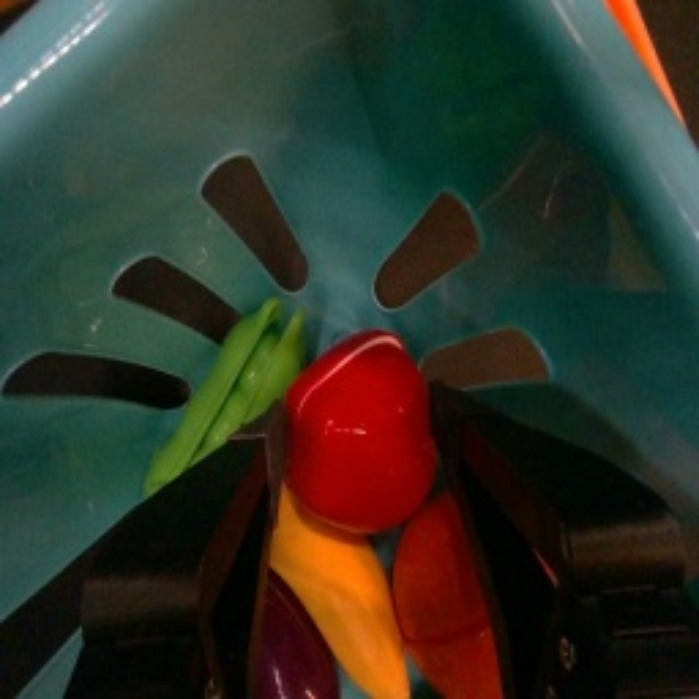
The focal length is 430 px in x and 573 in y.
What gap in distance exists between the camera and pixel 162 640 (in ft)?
0.225

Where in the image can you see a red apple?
(364,432)

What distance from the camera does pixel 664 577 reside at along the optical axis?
71 mm

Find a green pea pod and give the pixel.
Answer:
[225, 397]

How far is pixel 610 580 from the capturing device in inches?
2.80

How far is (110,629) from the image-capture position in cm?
6.8

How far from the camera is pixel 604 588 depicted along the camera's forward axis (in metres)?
0.071

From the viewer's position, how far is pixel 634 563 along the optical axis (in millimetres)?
71
